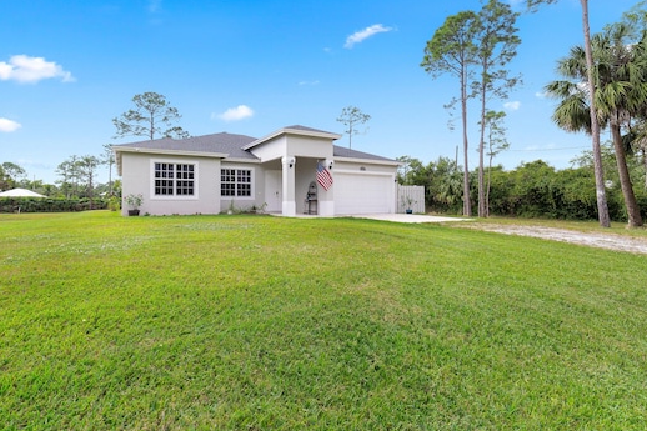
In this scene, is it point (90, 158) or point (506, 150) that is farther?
point (90, 158)

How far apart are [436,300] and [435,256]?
2184 mm

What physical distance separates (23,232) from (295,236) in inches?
273

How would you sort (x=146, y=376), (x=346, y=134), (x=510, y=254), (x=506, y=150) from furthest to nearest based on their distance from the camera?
(x=346, y=134)
(x=506, y=150)
(x=510, y=254)
(x=146, y=376)

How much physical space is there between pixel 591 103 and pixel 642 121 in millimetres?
1782

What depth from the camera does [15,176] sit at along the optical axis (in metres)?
38.8

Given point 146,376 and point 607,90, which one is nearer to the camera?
point 146,376

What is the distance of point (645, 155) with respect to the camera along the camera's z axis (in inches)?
462

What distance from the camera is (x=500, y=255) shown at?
5817mm

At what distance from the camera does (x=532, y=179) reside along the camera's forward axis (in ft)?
61.2

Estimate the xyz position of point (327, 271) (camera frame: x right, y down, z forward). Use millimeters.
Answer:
(38, 754, 4286)

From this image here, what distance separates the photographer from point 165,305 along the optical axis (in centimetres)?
290

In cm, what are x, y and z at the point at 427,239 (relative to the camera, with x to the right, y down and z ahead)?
(237, 52, 734)

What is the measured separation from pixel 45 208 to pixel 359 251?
107 ft

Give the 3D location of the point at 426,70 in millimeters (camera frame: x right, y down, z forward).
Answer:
(5973, -8582, 18144)

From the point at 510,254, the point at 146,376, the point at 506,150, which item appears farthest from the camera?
the point at 506,150

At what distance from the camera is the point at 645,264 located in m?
5.52

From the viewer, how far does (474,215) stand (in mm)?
20516

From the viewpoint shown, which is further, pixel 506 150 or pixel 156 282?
pixel 506 150

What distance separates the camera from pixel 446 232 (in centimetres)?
884

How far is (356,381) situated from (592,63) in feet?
49.3

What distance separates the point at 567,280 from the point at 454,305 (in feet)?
7.27

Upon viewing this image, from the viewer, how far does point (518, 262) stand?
529 centimetres
